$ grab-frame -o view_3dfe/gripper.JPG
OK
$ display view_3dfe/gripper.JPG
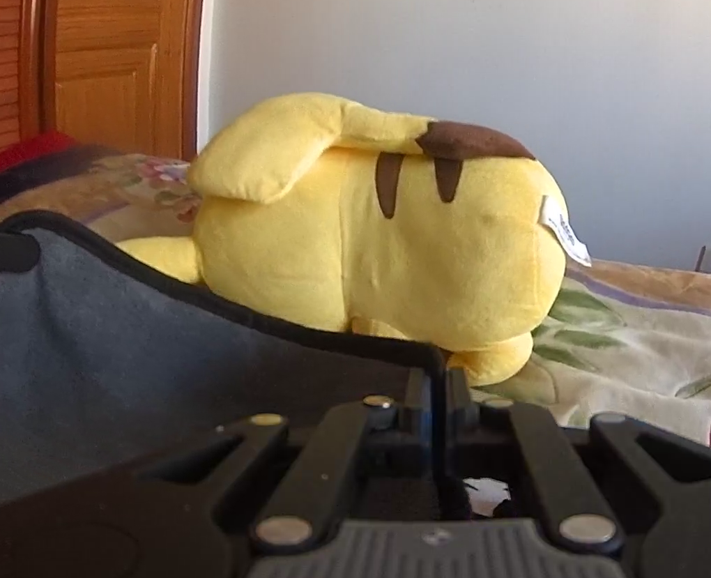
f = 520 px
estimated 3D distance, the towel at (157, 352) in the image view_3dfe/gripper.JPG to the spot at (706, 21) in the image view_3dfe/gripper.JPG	1380 mm
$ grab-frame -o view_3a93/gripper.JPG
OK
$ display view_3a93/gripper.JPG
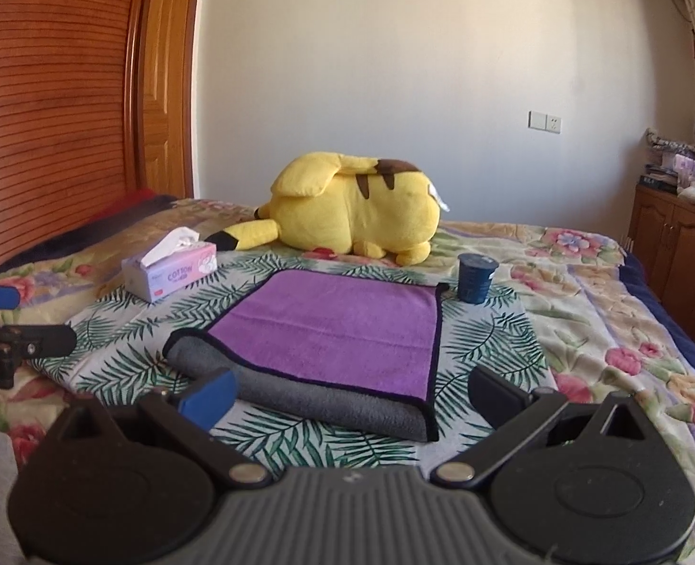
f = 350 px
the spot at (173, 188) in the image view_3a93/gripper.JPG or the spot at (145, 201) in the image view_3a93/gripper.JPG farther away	the spot at (173, 188) in the image view_3a93/gripper.JPG
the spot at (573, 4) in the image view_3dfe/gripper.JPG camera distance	1100 mm
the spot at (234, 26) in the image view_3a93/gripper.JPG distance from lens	1520 mm
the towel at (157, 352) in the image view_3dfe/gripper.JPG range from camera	211 mm
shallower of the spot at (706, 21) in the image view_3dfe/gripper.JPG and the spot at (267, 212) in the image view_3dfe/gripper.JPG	the spot at (267, 212) in the image view_3dfe/gripper.JPG
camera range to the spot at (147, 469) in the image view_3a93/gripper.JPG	51 mm
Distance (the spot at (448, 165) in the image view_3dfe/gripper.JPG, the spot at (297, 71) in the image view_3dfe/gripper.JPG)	1315 mm
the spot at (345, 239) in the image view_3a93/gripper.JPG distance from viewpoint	748 mm
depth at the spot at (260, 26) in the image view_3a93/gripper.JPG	1497 mm
